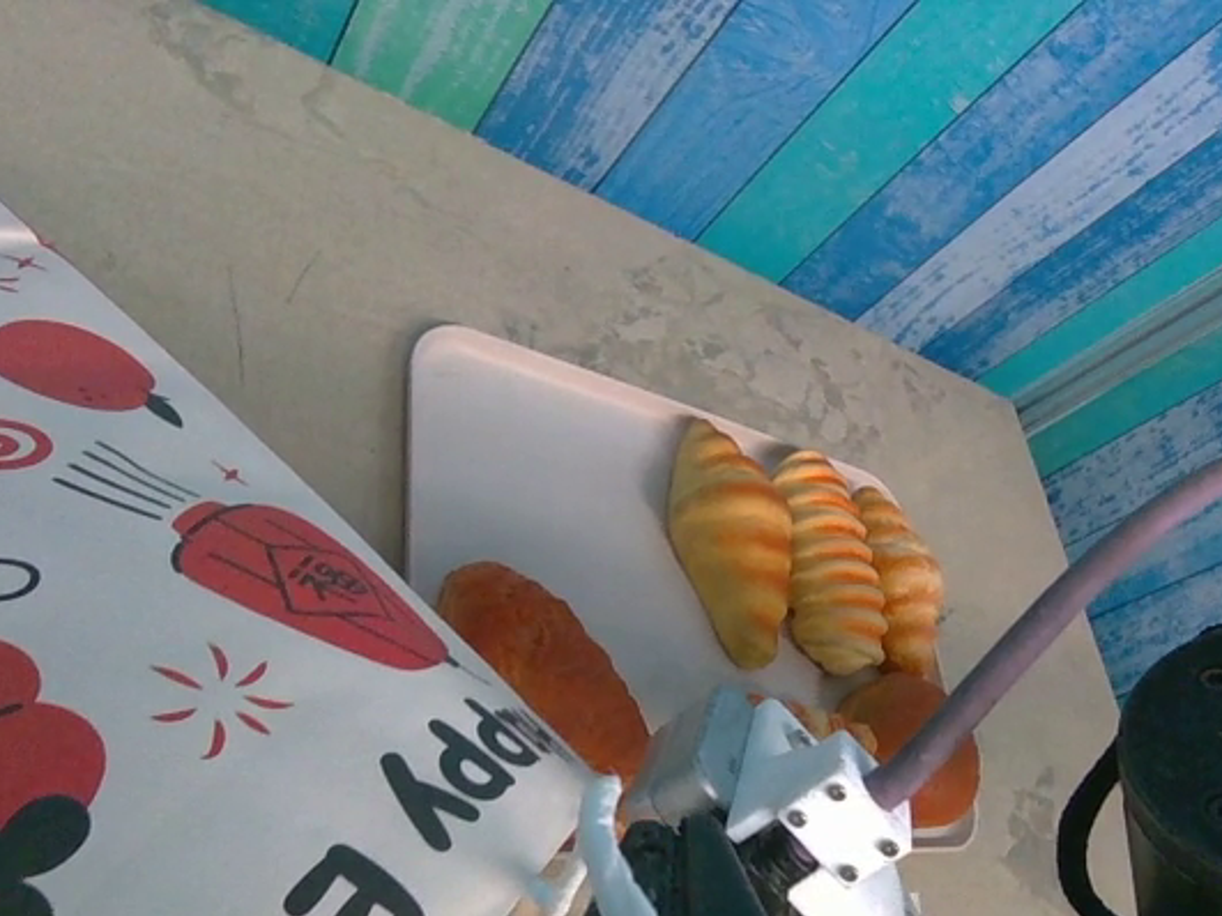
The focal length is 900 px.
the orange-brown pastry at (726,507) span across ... 7 centimetres
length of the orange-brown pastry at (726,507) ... 13 centimetres
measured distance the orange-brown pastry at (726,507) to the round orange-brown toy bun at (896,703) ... 15 centimetres
